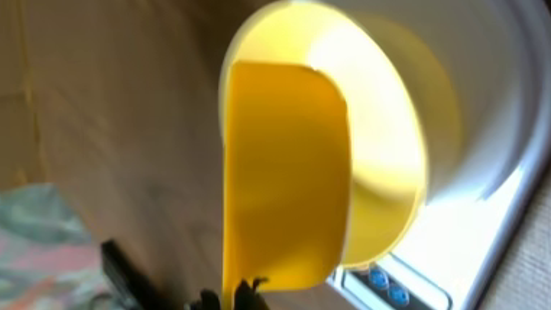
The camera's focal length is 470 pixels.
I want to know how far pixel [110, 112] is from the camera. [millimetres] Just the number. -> 590
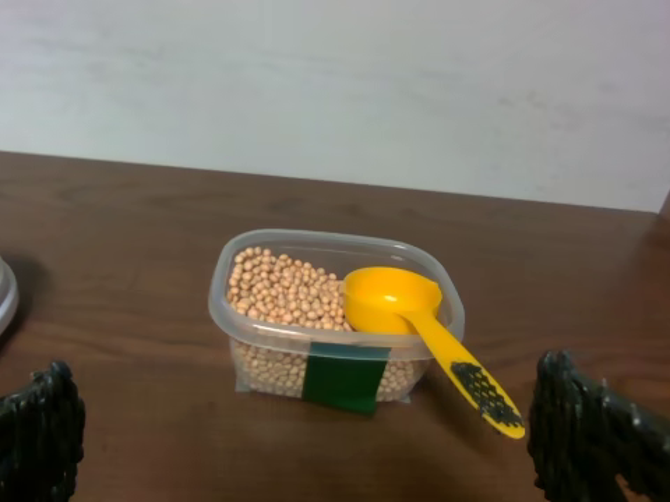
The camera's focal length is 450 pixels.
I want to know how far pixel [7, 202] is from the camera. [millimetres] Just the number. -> 467
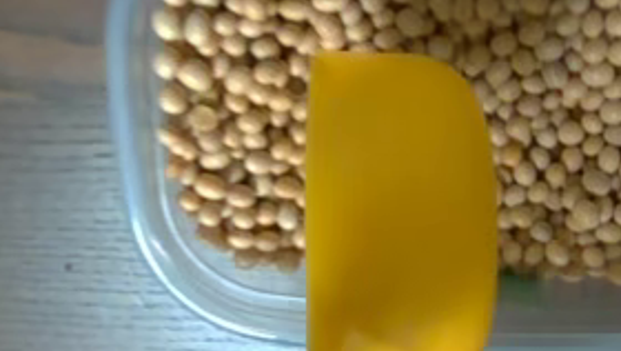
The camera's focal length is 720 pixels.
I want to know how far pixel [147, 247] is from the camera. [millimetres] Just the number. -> 180
